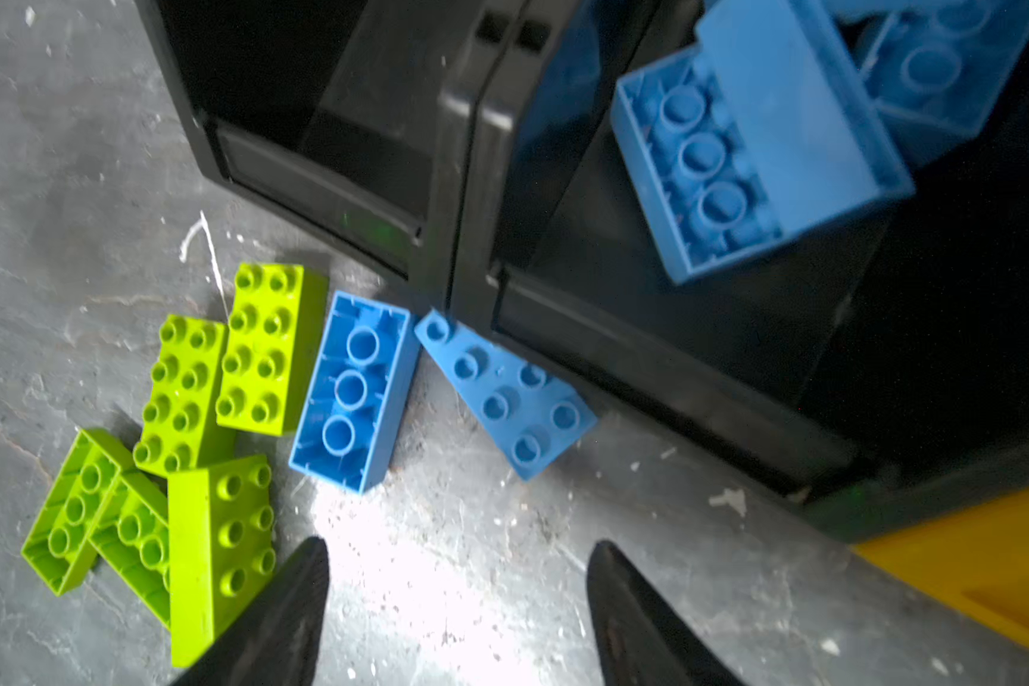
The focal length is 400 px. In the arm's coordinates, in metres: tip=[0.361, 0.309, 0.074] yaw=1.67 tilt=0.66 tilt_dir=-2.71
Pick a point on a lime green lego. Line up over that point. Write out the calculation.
Lime green lego: pixel (279, 300)
Spot straight below the gripper: (492, 494)
Gap right in the image ~ -0.082 m
Gap up in the image ~ 0.072 m
Image right, in the arm's axes = (cos(yaw), sin(yaw)) = (cos(1.67), sin(1.67)) = (-0.099, 0.995)
Image up, in the arm's axes = (-sin(yaw), cos(yaw)) = (-0.995, -0.099)
Move = gap right * image right + gap up * image up = -0.082 * (-0.099, 0.995) + 0.072 * (-0.995, -0.099) = (-0.064, -0.089) m
Target = tip + move = (0.361, 0.309) + (-0.064, -0.089) = (0.297, 0.220) m
Length of the move = sqrt((-0.064)**2 + (-0.089)**2) = 0.110 m
Lined up before moving (within 0.02 m)? 0.110 >= 0.02, so no
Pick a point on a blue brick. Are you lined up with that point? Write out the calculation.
Blue brick: pixel (367, 356)
Spot straight below the gripper: (492, 494)
Gap right in the image ~ -0.044 m
Gap up in the image ~ 0.049 m
Image right, in the arm's axes = (cos(yaw), sin(yaw)) = (cos(1.67), sin(1.67)) = (-0.099, 0.995)
Image up, in the arm's axes = (-sin(yaw), cos(yaw)) = (-0.995, -0.099)
Move = gap right * image right + gap up * image up = -0.044 * (-0.099, 0.995) + 0.049 * (-0.995, -0.099) = (-0.044, -0.049) m
Target = tip + move = (0.361, 0.309) + (-0.044, -0.049) = (0.317, 0.260) m
Length of the move = sqrt((-0.044)**2 + (-0.049)**2) = 0.066 m
Lined up (within 0.02 m)? 0.066 >= 0.02, so no
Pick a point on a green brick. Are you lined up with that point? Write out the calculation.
Green brick: pixel (57, 550)
Spot straight below the gripper: (492, 494)
Gap right in the image ~ -0.206 m
Gap up in the image ~ -0.032 m
Image right, in the arm's axes = (cos(yaw), sin(yaw)) = (cos(1.67), sin(1.67)) = (-0.099, 0.995)
Image up, in the arm's axes = (-sin(yaw), cos(yaw)) = (-0.995, -0.099)
Move = gap right * image right + gap up * image up = -0.206 * (-0.099, 0.995) + (-0.032) * (-0.995, -0.099) = (0.052, -0.202) m
Target = tip + move = (0.361, 0.309) + (0.052, -0.202) = (0.413, 0.107) m
Length of the move = sqrt(0.052**2 + (-0.202)**2) = 0.209 m
Lined up (within 0.02 m)? 0.209 >= 0.02, so no
